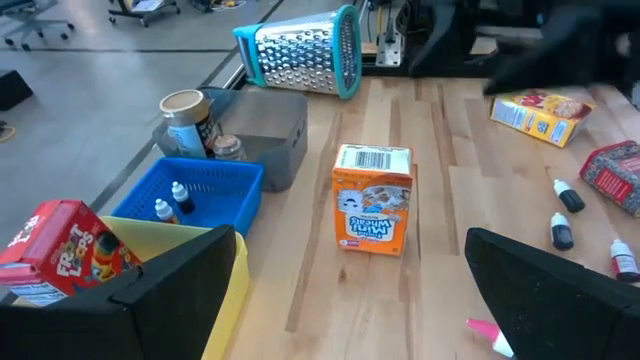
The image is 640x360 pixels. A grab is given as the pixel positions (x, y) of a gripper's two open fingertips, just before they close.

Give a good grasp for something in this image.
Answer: [[546, 203], [585, 198]]

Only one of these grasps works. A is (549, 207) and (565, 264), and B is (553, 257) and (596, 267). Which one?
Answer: A

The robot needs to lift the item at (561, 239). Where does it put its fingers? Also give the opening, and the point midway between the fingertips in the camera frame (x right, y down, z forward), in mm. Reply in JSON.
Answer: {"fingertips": [[538, 229], [576, 237]], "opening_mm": 39, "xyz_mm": [270, 59, 369]}

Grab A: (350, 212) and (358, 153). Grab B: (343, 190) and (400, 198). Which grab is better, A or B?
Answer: A

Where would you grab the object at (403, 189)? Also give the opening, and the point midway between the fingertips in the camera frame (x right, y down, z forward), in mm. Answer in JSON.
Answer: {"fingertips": [[327, 181], [419, 186]], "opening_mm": 89, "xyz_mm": [49, 1, 317]}

